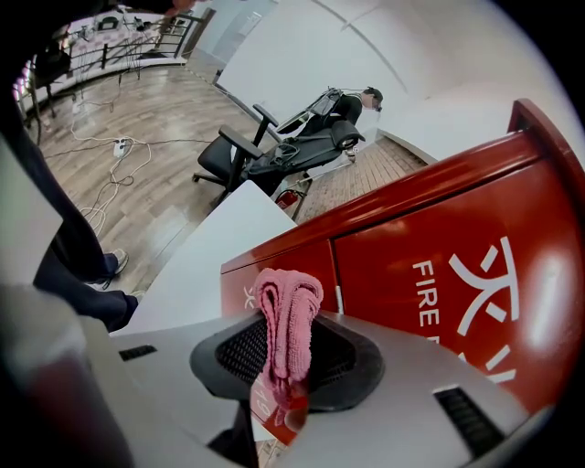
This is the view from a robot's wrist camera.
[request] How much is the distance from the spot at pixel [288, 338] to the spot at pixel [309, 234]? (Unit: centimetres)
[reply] 9.1 cm.
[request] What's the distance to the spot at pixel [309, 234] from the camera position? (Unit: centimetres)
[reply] 13.4 cm.
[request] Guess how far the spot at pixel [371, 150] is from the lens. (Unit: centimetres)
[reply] 150.0 cm.
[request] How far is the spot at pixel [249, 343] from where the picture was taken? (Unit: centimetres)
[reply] 7.1 cm.
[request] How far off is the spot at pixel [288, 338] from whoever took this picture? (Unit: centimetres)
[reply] 7.4 cm.
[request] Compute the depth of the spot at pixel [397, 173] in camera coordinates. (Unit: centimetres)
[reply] 84.5 cm.
